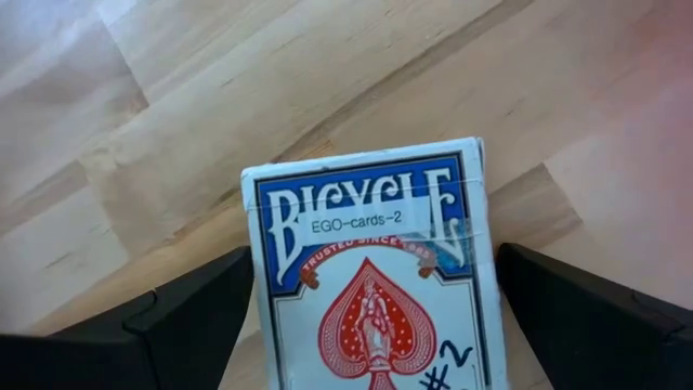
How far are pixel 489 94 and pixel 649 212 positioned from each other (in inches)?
2.00

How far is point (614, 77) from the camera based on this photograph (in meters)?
0.09

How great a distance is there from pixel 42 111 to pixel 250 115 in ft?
0.25

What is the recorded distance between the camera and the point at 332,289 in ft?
0.31

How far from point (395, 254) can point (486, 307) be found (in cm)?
2.7

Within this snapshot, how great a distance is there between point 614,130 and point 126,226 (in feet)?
0.48

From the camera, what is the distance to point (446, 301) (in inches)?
3.59

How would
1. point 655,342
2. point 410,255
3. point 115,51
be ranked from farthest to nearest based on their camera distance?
point 115,51
point 410,255
point 655,342

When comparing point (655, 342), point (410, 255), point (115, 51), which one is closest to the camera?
point (655, 342)

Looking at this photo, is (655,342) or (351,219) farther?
(351,219)

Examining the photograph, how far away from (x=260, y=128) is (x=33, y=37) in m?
0.09

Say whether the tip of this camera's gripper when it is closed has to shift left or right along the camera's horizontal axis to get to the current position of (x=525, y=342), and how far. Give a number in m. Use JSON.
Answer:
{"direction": "right", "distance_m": 0.040}

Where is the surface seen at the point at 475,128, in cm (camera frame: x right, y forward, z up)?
(3.5, 9.6, 1.9)

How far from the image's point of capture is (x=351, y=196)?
0.10 metres

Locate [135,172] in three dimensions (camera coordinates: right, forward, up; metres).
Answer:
(-0.070, 0.114, 0.008)

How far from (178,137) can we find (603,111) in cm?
12.2

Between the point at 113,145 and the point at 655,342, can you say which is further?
the point at 113,145

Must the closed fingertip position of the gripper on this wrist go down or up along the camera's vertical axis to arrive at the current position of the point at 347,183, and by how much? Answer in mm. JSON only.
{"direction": "up", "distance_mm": 23}

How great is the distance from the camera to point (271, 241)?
0.321 ft

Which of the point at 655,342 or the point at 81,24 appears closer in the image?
the point at 655,342

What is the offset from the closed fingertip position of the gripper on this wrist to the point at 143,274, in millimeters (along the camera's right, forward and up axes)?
(-78, 6, -6)

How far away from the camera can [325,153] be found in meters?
0.10

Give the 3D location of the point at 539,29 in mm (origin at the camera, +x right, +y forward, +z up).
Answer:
(50, 92, 45)

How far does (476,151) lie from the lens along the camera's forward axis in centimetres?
9.0

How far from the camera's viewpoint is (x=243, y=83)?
0.350 ft

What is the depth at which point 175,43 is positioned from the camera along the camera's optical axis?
0.11 m

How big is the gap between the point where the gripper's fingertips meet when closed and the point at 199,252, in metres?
0.06
